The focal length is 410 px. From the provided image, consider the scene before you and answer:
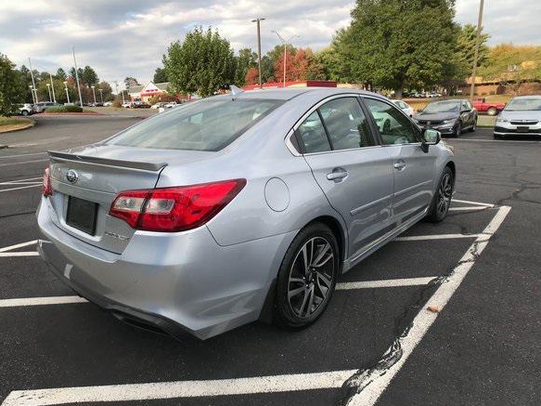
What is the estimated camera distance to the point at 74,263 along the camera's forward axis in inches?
96.3

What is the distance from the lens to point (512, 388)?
91.7 inches

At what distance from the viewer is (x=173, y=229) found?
2066 mm

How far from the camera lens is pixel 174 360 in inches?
103

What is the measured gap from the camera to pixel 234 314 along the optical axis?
231cm

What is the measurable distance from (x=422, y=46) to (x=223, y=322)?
135ft

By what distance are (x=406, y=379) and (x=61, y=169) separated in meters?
2.47

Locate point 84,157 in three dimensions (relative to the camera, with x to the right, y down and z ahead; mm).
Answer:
(-1097, -268, 2427)

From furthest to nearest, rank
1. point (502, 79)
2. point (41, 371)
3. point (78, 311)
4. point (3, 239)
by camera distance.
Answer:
1. point (502, 79)
2. point (3, 239)
3. point (78, 311)
4. point (41, 371)

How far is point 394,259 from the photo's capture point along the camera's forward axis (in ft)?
13.6

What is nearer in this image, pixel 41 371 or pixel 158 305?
pixel 158 305

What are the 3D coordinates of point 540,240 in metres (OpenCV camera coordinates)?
(2.98, 0.41, 4.65)

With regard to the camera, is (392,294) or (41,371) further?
(392,294)

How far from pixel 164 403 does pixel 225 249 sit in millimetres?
913

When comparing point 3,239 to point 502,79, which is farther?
point 502,79

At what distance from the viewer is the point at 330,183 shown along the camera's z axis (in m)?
2.87

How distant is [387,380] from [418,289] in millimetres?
1283

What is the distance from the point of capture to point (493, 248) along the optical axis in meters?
4.41

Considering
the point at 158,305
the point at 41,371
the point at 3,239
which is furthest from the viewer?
the point at 3,239

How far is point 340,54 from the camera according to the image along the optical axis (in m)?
45.9

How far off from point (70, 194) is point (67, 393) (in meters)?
1.15

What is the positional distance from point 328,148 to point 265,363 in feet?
5.05

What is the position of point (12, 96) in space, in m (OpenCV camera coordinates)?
(-18.01, -7.45, 28.60)
